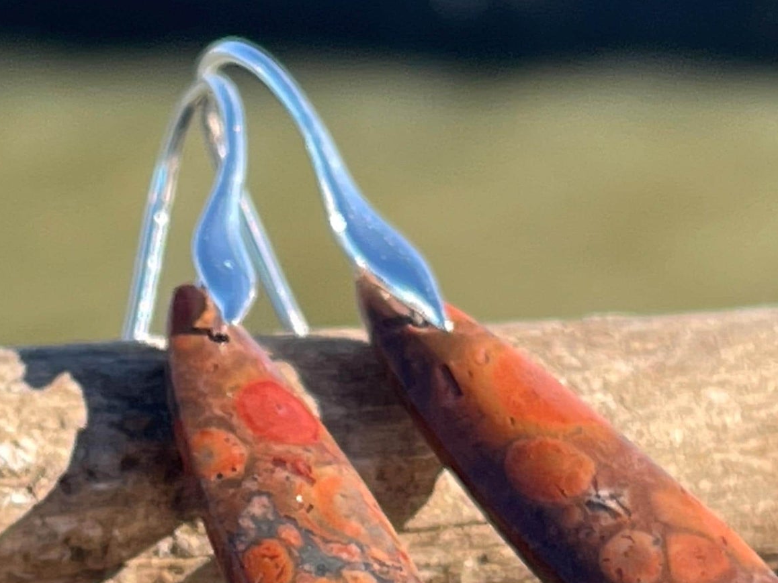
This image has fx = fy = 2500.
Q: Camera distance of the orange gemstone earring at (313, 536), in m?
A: Maybe 0.148 m.
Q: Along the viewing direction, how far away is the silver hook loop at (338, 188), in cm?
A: Around 16.9 cm.
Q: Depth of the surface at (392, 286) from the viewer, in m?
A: Looks like 0.164 m.
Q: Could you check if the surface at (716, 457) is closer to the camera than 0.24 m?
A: yes
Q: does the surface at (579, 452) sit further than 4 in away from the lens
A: yes
